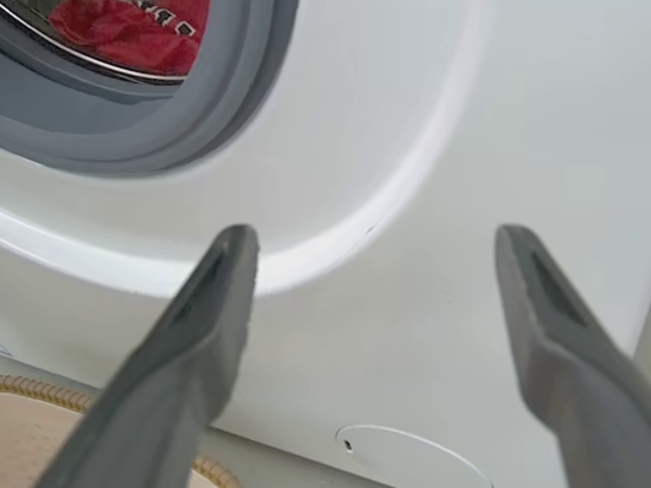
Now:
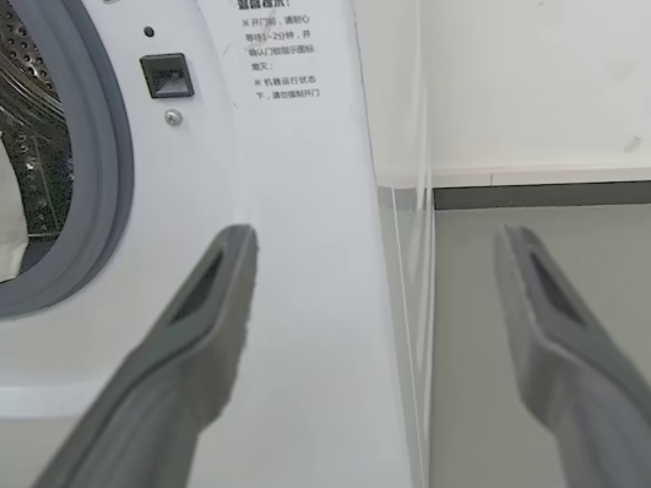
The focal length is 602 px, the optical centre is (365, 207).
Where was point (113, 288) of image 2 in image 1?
[250, 158]
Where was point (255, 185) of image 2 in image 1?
[510, 24]
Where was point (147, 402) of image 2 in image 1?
on the gripper
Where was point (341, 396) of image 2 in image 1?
hidden
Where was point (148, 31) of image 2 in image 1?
out of view
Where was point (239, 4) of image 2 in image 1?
out of view
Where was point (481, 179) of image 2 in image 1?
out of view
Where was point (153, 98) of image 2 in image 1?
out of view
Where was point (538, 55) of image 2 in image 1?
out of view
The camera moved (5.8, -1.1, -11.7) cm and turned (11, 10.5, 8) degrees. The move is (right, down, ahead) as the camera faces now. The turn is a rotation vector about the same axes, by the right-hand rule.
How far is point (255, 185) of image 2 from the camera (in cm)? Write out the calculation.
In image 1: (510, 24)
Lens distortion: small
With the camera's turn undone = (510, 24) rotated by (-11, -10.5, -8) degrees = (376, 138)
Parallax in x = 376 - 255 = 121 px
Pixels from centre = 376 - 365 = 11 px
Depth = (focal length * move right - pixels from centre * move ahead) / parallax = (602 * 5.8 - 11 * (-11.7)) / 121 = (3491.6 - (-128.7)) / 121 = 3620.3 / 121 = 29.9 cm
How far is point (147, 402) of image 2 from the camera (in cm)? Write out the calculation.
In image 1: it moves with the camera, so can't triangulate
Depth ≈ 7.3 cm
